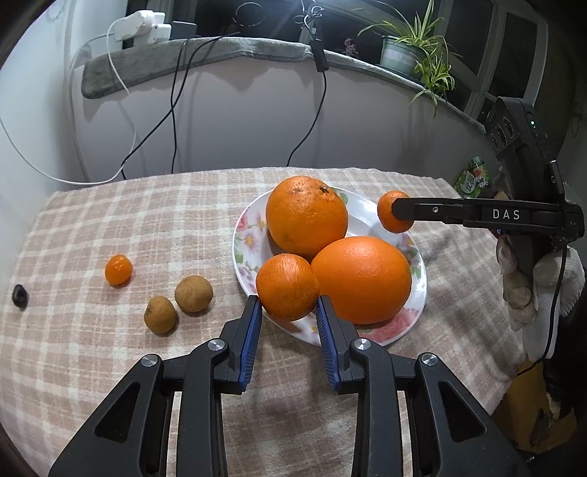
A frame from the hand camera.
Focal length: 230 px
Q1. Hooking the checked pink cloth located at x=128, y=220 and towing it rightward across the picture would take it which way, away from the centre or toward the centre?
A1. toward the centre

Q2. Suppose the image is mirrored across its horizontal midline. Is the checked pink cloth located at x=128, y=220 then left or right of centre?
A2. left

